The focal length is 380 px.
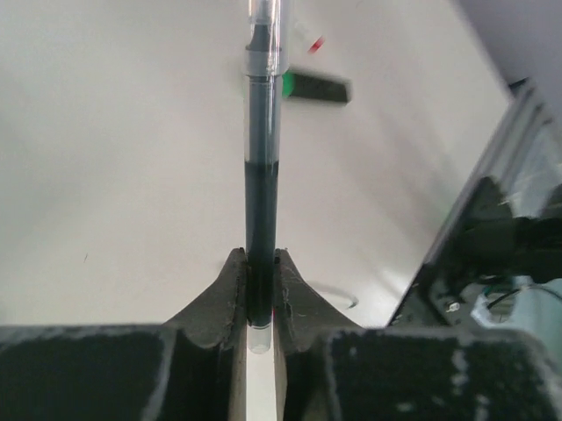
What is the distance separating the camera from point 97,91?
25.6 cm

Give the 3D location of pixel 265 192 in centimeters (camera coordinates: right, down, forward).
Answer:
(-0.4, -0.5, 10.6)

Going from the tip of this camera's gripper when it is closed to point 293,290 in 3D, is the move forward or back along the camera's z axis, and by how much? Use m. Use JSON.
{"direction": "back", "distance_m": 0.049}

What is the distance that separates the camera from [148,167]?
0.878 feet

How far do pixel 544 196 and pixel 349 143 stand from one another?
0.371 metres

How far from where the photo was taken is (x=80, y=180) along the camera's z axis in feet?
0.797

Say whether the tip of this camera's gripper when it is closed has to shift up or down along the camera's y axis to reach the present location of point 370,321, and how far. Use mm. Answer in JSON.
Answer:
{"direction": "down", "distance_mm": 86}

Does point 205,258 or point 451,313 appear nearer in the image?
point 205,258

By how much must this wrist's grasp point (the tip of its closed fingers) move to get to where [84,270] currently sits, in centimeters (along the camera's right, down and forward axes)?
(-11.9, 2.0, 8.8)

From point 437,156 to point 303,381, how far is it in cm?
44.2

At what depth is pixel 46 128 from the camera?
236 mm

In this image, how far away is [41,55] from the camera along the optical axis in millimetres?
240

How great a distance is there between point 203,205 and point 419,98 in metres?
0.298

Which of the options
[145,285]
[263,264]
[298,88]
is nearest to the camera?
[263,264]

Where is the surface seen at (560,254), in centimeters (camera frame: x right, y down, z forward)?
(24.7, 3.9, 34.1)

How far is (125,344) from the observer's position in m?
0.033

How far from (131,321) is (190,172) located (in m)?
0.114

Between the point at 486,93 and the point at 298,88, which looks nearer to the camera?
the point at 298,88

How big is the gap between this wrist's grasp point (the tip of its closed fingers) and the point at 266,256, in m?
0.032

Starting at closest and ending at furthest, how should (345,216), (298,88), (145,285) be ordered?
(145,285)
(298,88)
(345,216)

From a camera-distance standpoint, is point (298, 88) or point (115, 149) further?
point (298, 88)

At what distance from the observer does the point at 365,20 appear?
413 mm

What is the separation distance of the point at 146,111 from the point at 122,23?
6.8 centimetres

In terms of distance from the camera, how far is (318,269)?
33.4 centimetres

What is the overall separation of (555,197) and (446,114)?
158 mm

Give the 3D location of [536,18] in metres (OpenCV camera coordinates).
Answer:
(0.350, -0.264, 0.529)

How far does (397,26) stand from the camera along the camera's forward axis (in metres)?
0.441
